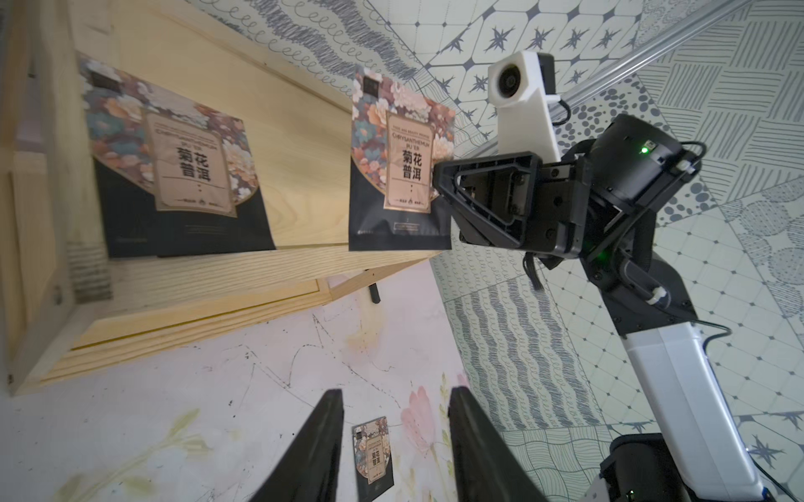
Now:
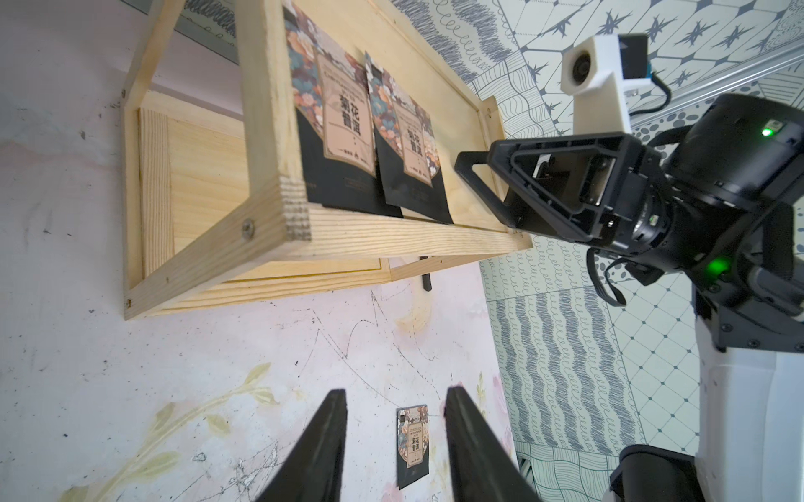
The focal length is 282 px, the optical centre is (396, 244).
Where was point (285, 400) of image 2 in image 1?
[220, 443]
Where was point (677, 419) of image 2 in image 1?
[620, 380]
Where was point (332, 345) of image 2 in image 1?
[271, 377]
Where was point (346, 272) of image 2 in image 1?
[279, 301]
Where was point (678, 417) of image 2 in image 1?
[620, 379]
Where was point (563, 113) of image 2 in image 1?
[483, 117]
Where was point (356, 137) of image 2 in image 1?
[202, 184]
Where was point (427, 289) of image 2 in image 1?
[376, 301]
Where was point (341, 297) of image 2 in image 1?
[278, 326]
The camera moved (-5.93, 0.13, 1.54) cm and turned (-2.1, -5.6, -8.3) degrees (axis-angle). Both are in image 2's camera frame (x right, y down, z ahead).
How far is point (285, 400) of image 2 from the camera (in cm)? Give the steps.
In image 1: (220, 443)
Lens distortion: small, but non-square pixels can throw off triangulation
Depth by eye ~ 29.5 cm
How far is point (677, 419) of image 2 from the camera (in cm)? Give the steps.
In image 1: (620, 380)
Lens distortion: small, but non-square pixels can throw off triangulation
Depth by eye ~ 57.6 cm
